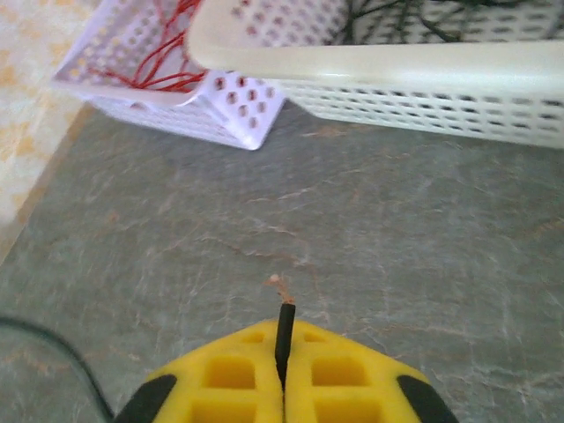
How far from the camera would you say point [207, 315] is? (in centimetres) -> I'd estimate 24.8cm.
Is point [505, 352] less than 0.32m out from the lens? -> Yes
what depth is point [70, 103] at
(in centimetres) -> Point [70, 103] sits about 52.6cm away.
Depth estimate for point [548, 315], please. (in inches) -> That's 6.2in.
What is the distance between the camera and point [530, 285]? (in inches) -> Its depth is about 6.5in.
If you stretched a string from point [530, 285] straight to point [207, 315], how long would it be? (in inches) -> approx 7.8in
